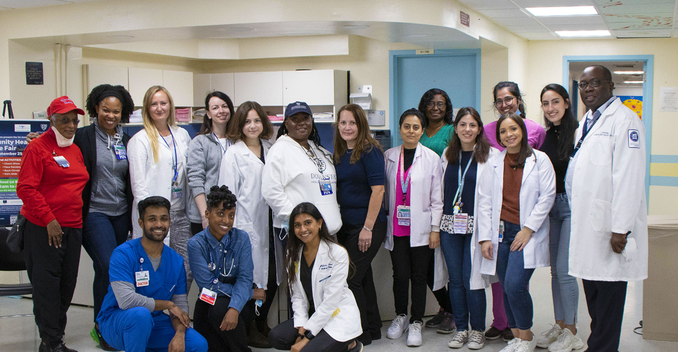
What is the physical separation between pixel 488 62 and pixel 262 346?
5.08 m

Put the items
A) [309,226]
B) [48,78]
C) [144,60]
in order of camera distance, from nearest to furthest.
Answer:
1. [309,226]
2. [48,78]
3. [144,60]

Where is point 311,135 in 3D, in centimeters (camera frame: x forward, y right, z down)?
(344, -18, -26)

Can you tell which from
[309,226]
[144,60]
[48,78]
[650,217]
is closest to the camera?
[309,226]

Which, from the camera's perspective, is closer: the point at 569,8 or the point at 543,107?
the point at 543,107

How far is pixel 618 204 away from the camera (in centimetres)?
251

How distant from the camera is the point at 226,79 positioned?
7285 mm

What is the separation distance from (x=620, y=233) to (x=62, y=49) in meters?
5.40

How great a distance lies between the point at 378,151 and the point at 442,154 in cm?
50

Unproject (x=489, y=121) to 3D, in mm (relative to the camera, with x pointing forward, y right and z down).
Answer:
(7195, 2006, -723)

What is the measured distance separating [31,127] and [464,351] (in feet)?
11.8

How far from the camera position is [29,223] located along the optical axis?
9.98 ft

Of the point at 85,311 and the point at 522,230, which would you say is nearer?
the point at 522,230

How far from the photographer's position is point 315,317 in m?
2.83

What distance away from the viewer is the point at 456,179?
10.8 ft

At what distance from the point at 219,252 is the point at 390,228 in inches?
42.6

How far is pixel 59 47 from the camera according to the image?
18.2 ft

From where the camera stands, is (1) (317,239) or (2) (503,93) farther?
(2) (503,93)

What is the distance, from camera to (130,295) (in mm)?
2727

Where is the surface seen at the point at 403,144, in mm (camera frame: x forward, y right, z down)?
(3562, 426, -207)

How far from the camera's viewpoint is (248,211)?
10.6 ft

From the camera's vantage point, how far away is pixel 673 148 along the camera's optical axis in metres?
7.55

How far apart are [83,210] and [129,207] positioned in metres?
0.25
